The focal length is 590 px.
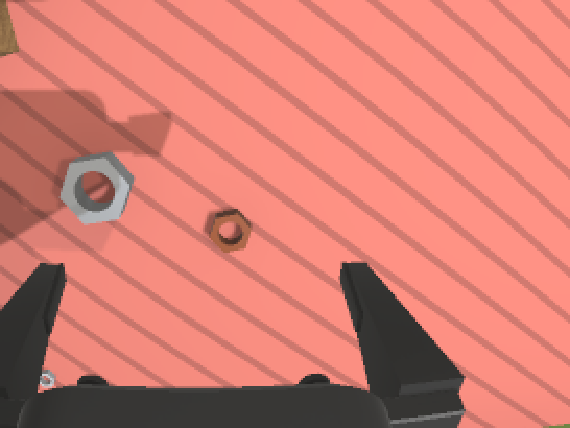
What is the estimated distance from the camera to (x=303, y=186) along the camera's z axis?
30.8 centimetres

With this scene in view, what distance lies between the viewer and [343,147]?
0.30m

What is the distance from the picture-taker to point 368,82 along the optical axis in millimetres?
296

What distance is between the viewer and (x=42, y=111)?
11.17 inches

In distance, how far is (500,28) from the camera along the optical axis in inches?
11.59

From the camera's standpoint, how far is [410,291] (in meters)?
0.33

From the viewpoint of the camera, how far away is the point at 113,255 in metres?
0.31

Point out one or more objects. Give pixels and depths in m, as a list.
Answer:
- nut [236, 241]: 0.307 m
